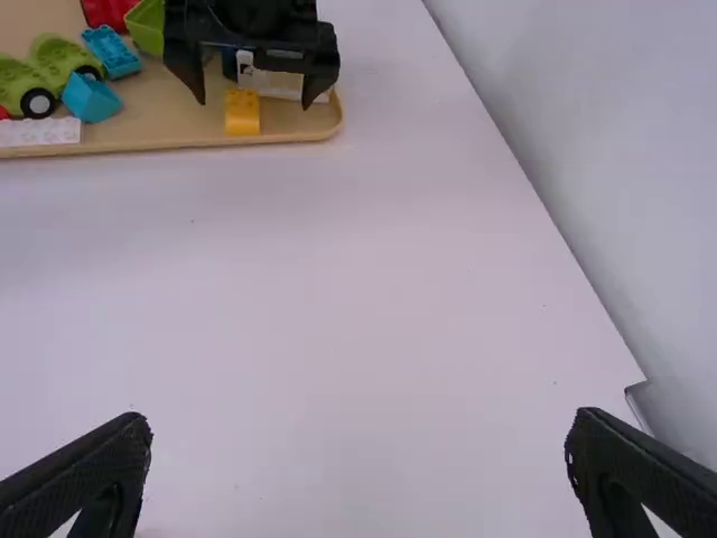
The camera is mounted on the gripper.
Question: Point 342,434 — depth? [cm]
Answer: 31.1 cm

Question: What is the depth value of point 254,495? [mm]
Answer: 283 mm

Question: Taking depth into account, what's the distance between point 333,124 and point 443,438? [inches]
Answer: 12.7 in

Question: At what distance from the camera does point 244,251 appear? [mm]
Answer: 371 mm

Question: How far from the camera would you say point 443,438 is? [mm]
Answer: 322 mm

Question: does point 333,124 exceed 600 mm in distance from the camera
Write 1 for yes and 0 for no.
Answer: 0

